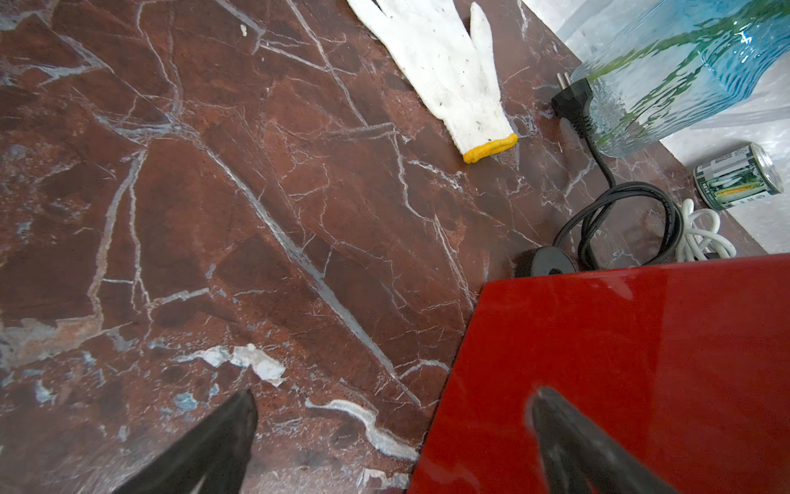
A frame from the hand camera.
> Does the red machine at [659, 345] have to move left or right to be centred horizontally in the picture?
Left
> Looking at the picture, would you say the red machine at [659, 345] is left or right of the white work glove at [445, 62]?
Right
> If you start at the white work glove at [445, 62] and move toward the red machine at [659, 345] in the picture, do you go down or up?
Down
